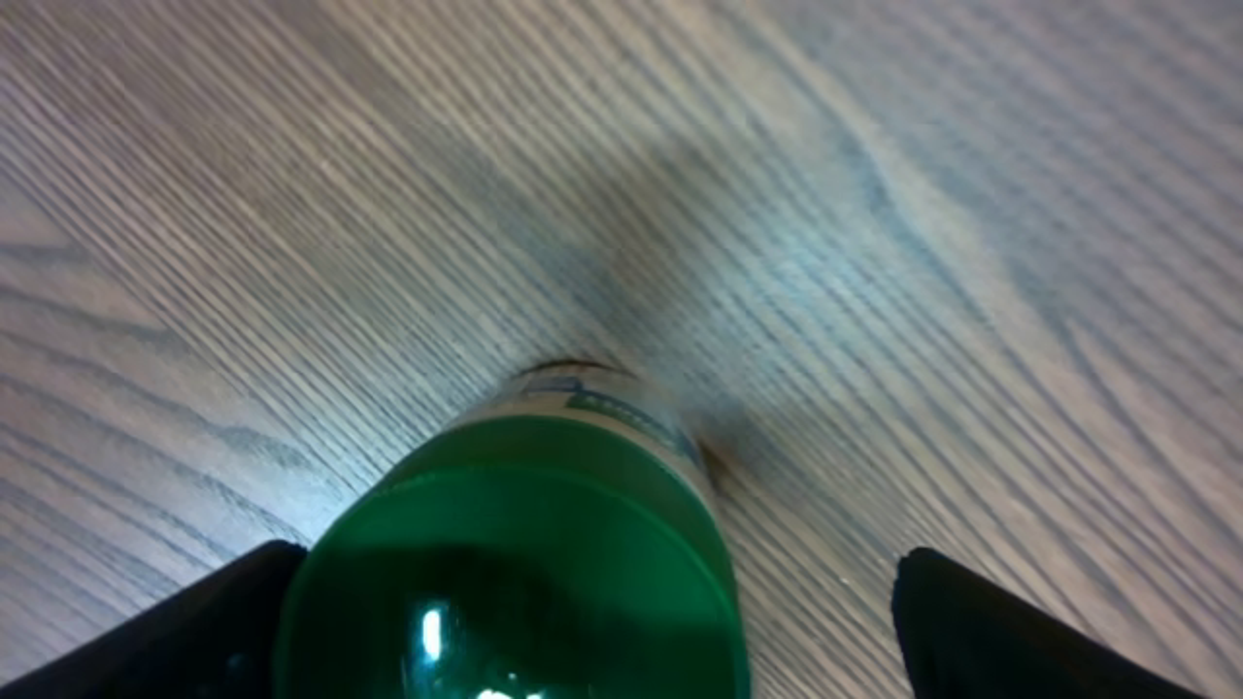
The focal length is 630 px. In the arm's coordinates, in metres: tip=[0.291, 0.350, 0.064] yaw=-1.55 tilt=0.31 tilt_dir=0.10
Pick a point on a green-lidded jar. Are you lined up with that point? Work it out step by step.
Green-lidded jar: at (519, 575)
Spot straight below the gripper: (614, 578)
Gap right in the picture ≈ -0.011 m
Gap up in the picture ≈ 0.010 m
Picture right, in the arm's axes = (cos(yaw), sin(yaw)) = (cos(-1.55), sin(-1.55)) = (0.021, -1.000)
Picture up, in the arm's axes = (-sin(yaw), cos(yaw)) = (1.000, 0.021)
Move = gap right * picture right + gap up * picture up = -0.011 * (0.021, -1.000) + 0.010 * (1.000, 0.021) = (0.010, 0.011) m
Goal = tip + move = (0.291, 0.350) + (0.010, 0.011) = (0.301, 0.361) m
Distance to move = sqrt(0.010^2 + 0.011^2) = 0.015 m
Lined up (within 0.02 m)? 0.015 < 0.02, so yes
